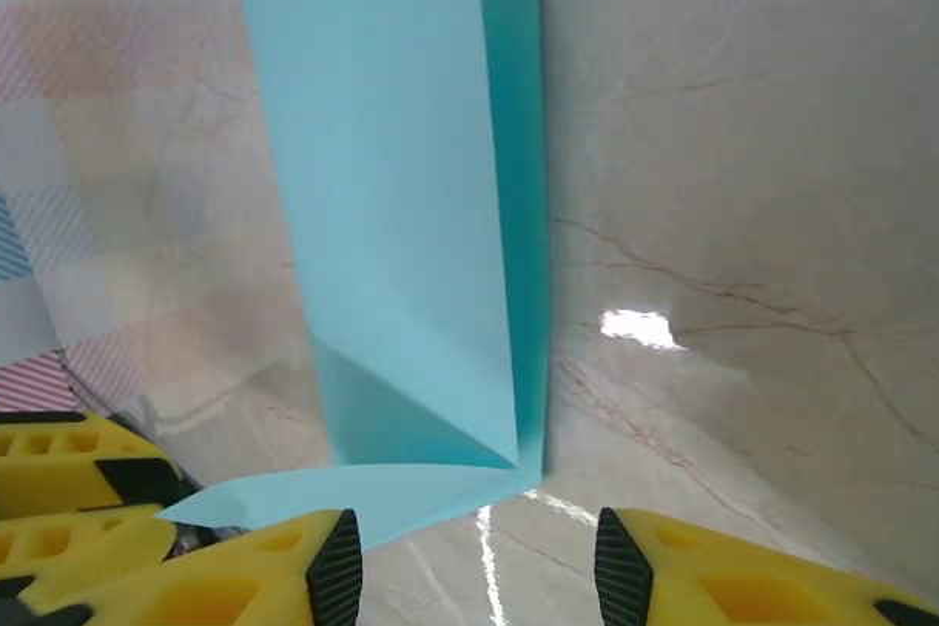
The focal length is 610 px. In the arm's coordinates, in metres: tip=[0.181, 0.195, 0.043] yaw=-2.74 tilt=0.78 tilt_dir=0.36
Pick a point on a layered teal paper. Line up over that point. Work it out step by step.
Layered teal paper: at (398, 45)
Where the gripper would land: (609, 436)
Error right in the image ≈ -0.047 m
Error up in the image ≈ 0.069 m
Image right, in the arm's axes = (cos(yaw), sin(yaw)) = (cos(-2.74), sin(-2.74)) = (-0.920, -0.391)
Image up, in the arm's axes = (-sin(yaw), cos(yaw)) = (0.391, -0.920)
Move = error right × image right + error up × image up = -0.047 × (-0.920, -0.391) + 0.069 × (0.391, -0.920) = (0.070, -0.045) m
Goal = tip + move = (0.181, 0.195) + (0.070, -0.045) = (0.251, 0.150) m
Length of the move = √(0.070² + (-0.045)²) = 0.083 m
Lined up already (within 0.02 m)? 0.083 ≥ 0.02, so no
